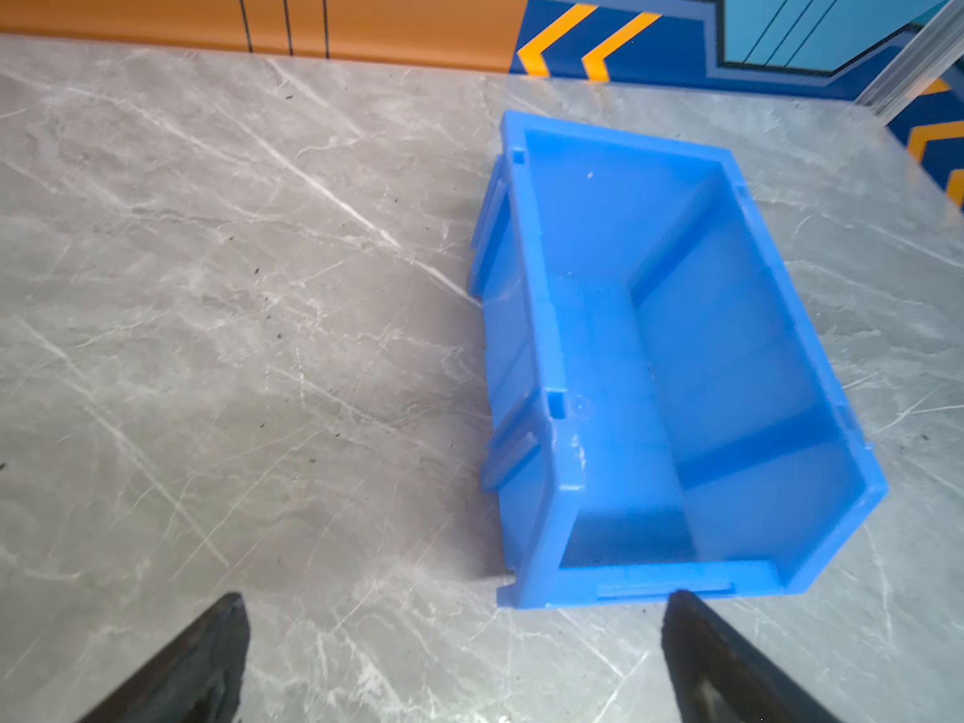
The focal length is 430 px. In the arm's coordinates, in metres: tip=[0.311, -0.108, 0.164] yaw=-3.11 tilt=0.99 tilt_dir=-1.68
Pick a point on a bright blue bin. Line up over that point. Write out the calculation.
Bright blue bin: pixel (539, 294)
Spot straight below the gripper: (398, 626)
Error right in the picture ≈ 0.045 m
Error up in the picture ≈ 0.120 m
Picture right, in the arm's axes = (cos(yaw), sin(yaw)) = (cos(-3.11), sin(-3.11)) = (-1.000, -0.032)
Picture up, in the arm's axes = (-sin(yaw), cos(yaw)) = (0.032, -1.000)
Move = error right · picture right + error up · picture up = 0.045 · (-1.000, -0.032) + 0.120 · (0.032, -1.000) = (-0.041, -0.121) m
Goal = tip + move = (0.311, -0.108) + (-0.041, -0.121) = (0.270, -0.229) m
Length of the move = √((-0.041)² + (-0.121)²) = 0.128 m
Lined up before moving (within 0.02 m)? 0.128 ≥ 0.02, so no
